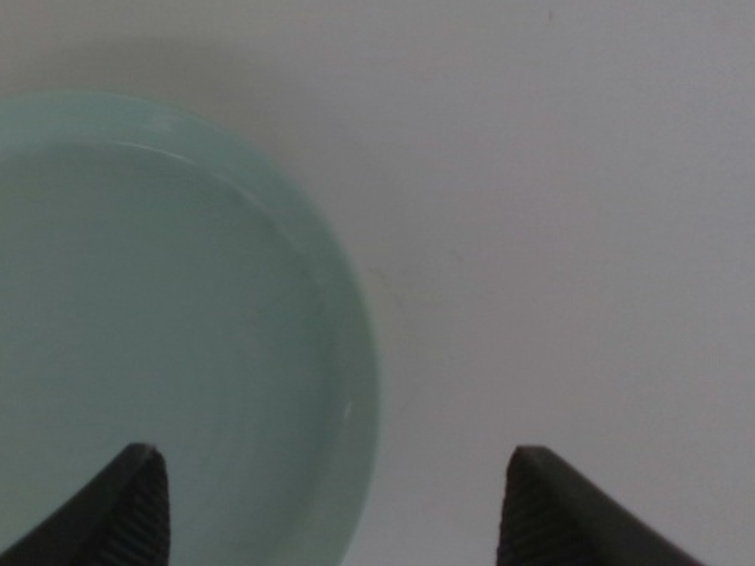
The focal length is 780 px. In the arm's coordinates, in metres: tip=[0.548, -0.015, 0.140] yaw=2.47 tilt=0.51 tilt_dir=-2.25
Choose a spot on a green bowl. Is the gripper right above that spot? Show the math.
Green bowl: at (64, 343)
Going straight down, the gripper lands at: (314, 465)
Gap right in the picture ≈ -0.080 m
Gap up in the picture ≈ 0.038 m
Picture right, in the arm's axes = (cos(yaw), sin(yaw)) = (cos(2.47), sin(2.47)) = (-0.783, 0.622)
Picture up, in the arm's axes = (-sin(yaw), cos(yaw)) = (-0.622, -0.783)
Move = gap right × picture right + gap up × picture up = -0.080 × (-0.783, 0.622) + 0.038 × (-0.622, -0.783) = (0.039, -0.080) m
New position = tip + move = (0.548, -0.015) + (0.039, -0.080) = (0.587, -0.095) m
Distance to move = √(0.039² + (-0.080)²) = 0.089 m
Lined up (within 0.02 m)? 0.089 ≥ 0.02, so no
